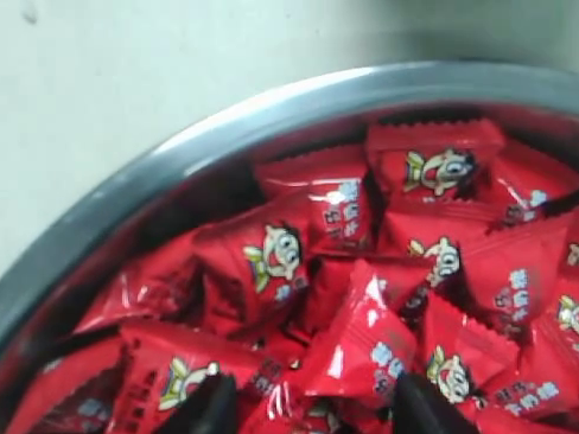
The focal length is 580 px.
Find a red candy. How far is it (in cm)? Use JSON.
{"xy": [428, 160], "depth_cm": 12.9}
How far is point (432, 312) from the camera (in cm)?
14.0
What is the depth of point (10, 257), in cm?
13.7
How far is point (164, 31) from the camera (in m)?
0.14
